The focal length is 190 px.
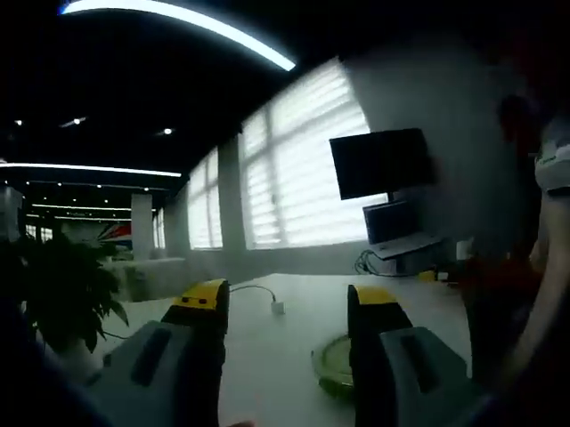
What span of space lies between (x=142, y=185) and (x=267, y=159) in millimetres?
4082

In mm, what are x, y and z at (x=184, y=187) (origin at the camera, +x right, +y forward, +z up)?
(-2689, 4220, 404)

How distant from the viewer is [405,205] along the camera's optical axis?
101.1cm

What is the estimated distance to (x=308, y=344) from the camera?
369mm

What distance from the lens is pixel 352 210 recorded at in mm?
1461

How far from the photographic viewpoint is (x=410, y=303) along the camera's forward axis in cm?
43.9

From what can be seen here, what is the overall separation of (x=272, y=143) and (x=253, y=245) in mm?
1254

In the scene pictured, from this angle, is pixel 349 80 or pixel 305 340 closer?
pixel 305 340

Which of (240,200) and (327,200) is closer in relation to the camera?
(327,200)

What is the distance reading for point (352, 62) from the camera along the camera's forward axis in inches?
54.15

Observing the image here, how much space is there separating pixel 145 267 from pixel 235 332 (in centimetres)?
129.9

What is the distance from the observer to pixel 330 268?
5.041 feet

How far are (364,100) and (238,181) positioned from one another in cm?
188.9

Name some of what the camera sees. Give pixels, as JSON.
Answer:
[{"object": "potted plant", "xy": [62, 289]}]

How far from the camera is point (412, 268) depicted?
0.979 metres

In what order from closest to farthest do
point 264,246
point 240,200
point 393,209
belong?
point 393,209 → point 264,246 → point 240,200

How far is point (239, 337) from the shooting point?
1.396 ft

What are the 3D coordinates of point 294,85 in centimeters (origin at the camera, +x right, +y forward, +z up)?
(4.0, 196.3, 142.0)
